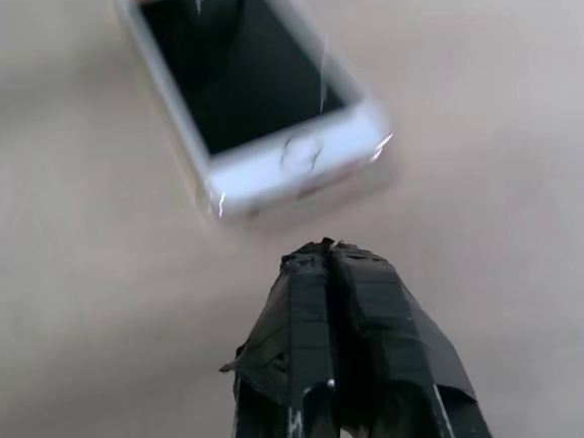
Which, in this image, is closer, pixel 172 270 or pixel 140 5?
pixel 172 270

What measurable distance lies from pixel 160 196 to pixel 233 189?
24 millimetres

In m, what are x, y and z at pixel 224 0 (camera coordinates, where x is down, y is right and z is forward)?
(-0.084, -0.026, 0.154)

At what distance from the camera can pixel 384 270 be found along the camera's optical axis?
0.076 m

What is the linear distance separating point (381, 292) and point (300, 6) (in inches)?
5.05

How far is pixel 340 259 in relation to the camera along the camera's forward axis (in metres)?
0.081

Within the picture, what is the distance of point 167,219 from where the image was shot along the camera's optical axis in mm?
121

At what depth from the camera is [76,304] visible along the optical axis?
110mm

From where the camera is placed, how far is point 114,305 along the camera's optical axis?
4.33 inches

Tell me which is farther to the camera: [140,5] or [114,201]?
[140,5]

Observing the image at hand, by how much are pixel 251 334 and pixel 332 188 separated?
68 mm

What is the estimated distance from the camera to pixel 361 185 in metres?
0.127

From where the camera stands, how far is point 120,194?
4.89 inches

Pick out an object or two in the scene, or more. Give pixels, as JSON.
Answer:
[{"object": "clear plastic phone case", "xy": [377, 128]}]

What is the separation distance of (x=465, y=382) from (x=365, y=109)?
9.6 cm

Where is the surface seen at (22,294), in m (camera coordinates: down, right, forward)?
(0.021, -0.076, 0.111)

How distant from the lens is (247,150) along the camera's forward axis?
0.125m
